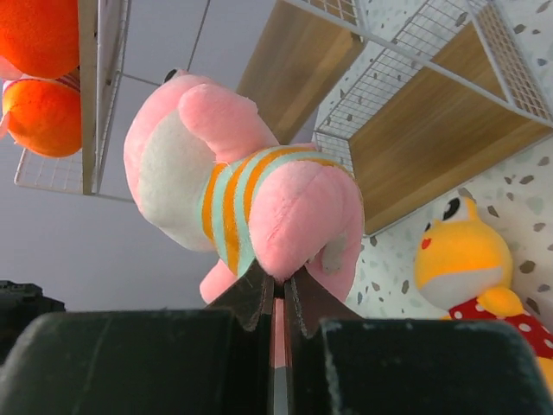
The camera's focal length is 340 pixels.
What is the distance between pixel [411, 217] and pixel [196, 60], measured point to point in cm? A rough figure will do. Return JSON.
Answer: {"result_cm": 52}
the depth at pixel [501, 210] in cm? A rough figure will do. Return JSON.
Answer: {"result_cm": 37}
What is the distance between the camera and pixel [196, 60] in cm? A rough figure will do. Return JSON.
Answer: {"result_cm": 68}
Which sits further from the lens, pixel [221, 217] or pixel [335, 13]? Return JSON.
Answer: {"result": "pixel [335, 13]"}
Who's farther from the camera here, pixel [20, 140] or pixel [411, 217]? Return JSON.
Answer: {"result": "pixel [411, 217]"}
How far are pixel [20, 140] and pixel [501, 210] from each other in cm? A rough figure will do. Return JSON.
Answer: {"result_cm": 49}
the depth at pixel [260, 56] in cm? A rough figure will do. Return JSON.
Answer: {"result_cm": 41}
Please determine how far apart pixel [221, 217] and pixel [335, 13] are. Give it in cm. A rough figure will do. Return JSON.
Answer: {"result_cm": 17}
